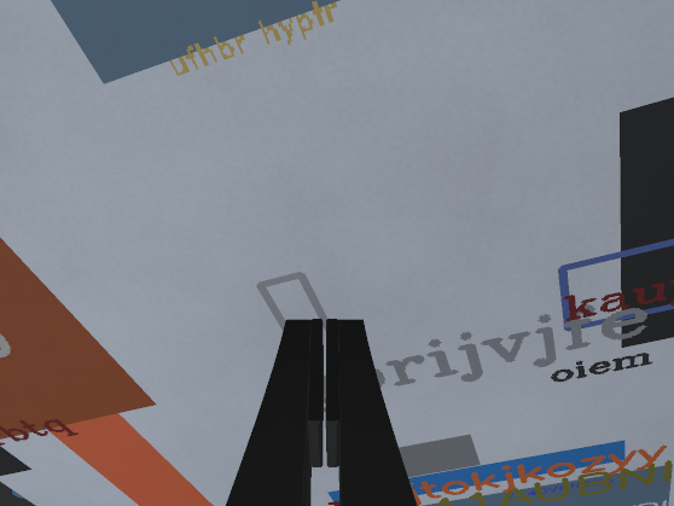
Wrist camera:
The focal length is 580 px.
what is distance of the surface at <263, 134> to the camera
Report lengths in meters. Tell me briefly. Approximately 0.089 m.
dist the surface at <263, 134> to the surface at <99, 124>, in meters? Tell me briefly. My estimate is 0.025 m.
Estimate the camera's range to the surface at <59, 75>. Report lengths in meters. Tell me briefly. About 0.082 m from the camera.
Tell me how far it is between the surface at <59, 75> and the surface at <369, 215>. Report lengths in meters. Tell me briefly. I get 0.051 m.
How far away from the viewer does the surface at <610, 23> sit, in meters? Tell me briefly. Somewhere near 0.079 m.
distance camera the surface at <384, 147>
Report lengths in meters. Tell me briefly. Around 0.091 m.
